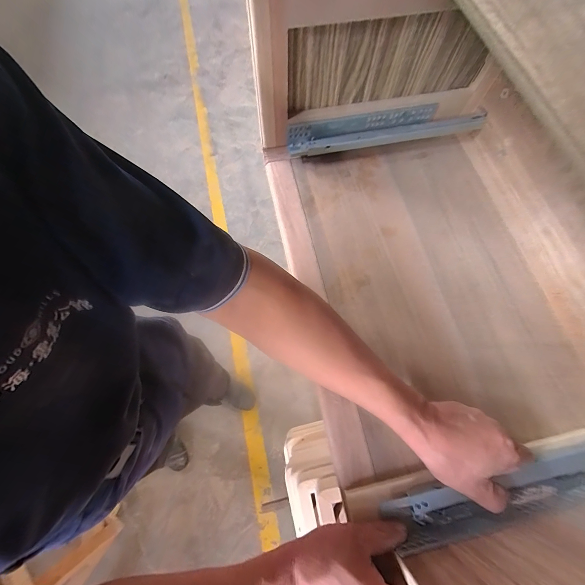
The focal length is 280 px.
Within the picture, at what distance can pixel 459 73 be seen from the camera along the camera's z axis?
46.7cm

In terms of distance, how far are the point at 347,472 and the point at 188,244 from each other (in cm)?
32.2

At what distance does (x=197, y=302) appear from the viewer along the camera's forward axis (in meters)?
0.245

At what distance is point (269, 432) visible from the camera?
1.242 meters

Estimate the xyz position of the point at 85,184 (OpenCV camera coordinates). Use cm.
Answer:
(-13.2, -6.9, 17.7)

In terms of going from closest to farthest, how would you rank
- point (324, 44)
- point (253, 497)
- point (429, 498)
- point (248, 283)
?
point (248, 283)
point (429, 498)
point (324, 44)
point (253, 497)

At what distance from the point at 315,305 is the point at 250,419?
115.2 centimetres

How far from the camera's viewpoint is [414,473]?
33.2 centimetres

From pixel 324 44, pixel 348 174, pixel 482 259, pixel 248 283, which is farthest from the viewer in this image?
pixel 348 174

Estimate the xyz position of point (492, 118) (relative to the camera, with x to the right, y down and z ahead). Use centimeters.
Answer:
(35.8, -31.1, 49.5)

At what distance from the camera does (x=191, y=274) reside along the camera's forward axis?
223 mm

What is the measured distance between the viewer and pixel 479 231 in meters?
0.467

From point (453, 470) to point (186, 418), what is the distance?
1.270 m

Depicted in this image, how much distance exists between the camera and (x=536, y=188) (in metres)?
0.438

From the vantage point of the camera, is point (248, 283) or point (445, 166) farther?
point (445, 166)

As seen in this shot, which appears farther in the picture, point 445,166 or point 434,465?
point 445,166

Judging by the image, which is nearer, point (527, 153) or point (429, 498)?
point (429, 498)

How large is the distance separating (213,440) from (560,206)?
139.4 cm

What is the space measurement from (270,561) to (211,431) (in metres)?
1.131

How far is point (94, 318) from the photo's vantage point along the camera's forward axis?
23.3 centimetres

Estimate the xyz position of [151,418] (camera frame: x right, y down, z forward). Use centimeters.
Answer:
(-19.2, 17.2, 37.4)

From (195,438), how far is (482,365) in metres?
1.262

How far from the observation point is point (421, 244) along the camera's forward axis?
1.475 feet
